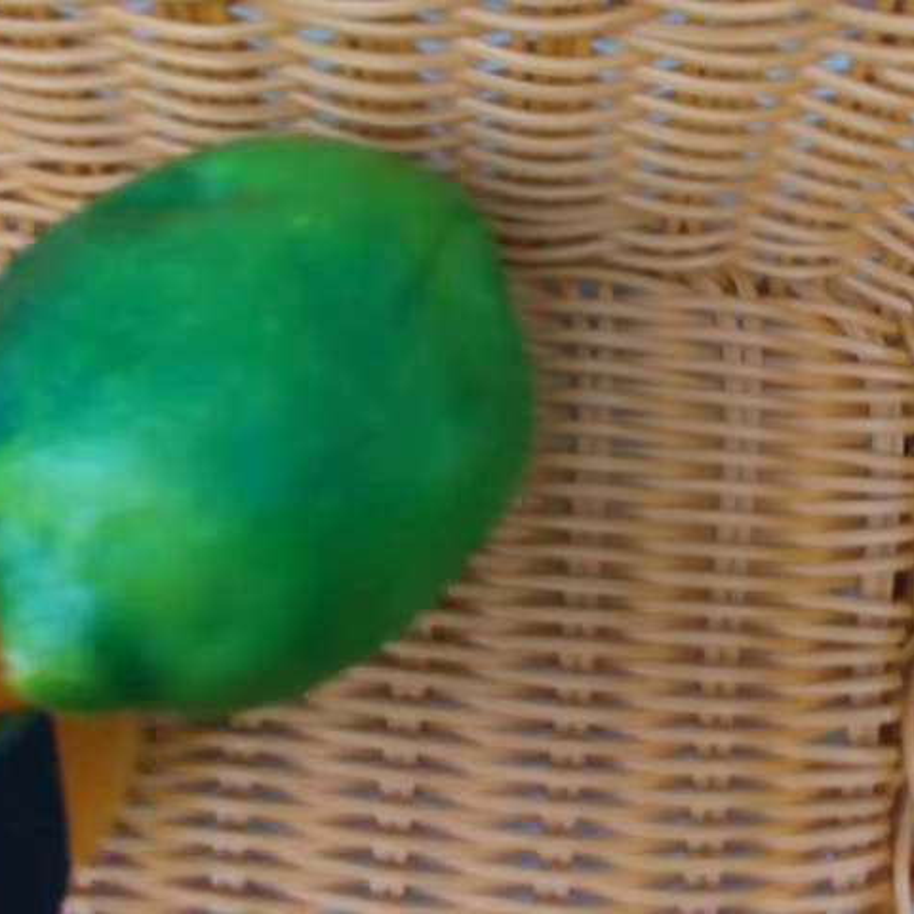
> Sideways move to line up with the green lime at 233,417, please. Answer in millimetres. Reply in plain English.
It comes to 29 millimeters to the left.
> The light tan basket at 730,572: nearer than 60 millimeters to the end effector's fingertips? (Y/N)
N
